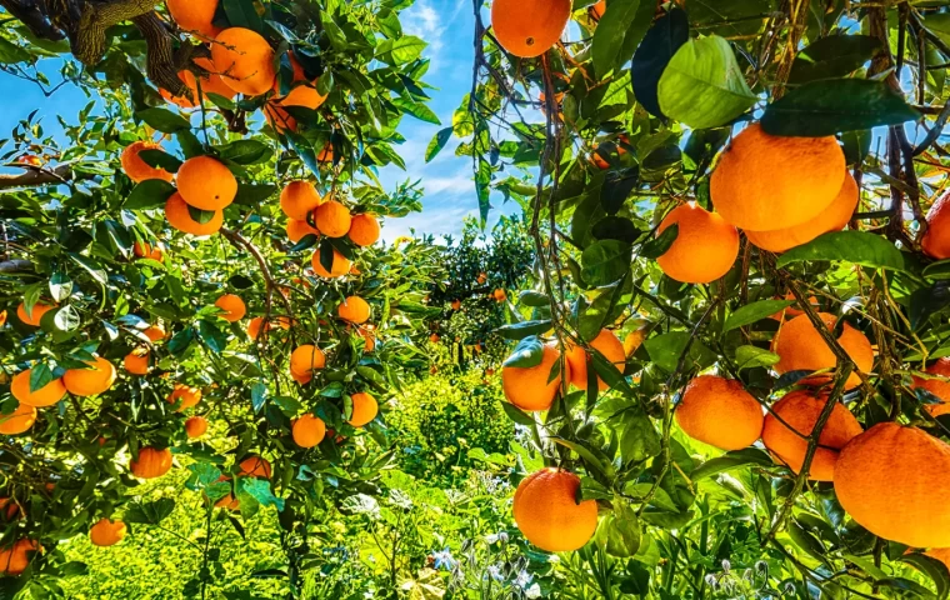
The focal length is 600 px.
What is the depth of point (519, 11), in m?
0.509
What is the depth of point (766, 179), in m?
0.370
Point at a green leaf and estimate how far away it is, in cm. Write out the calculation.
Position in the image: (836, 108)
Edges: (763, 115), (919, 113)
Size in the image = sqrt((919 - 763)**2 + (115 - 113)**2) = 156 px
Actual size ~ 8.3 cm
Distance from the camera = focal length * actual size / size in the image = 600 * 8.3 / 156 = 31.9 cm
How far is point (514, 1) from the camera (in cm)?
51.2
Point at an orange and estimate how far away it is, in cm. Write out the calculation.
Position in the image: (775, 179)
Edges: (710, 191), (844, 166)
Size in the image = sqrt((844 - 710)**2 + (191 - 166)**2) = 136 px
Actual size ~ 8.5 cm
Distance from the camera = focal length * actual size / size in the image = 600 * 8.5 / 136 = 37.5 cm
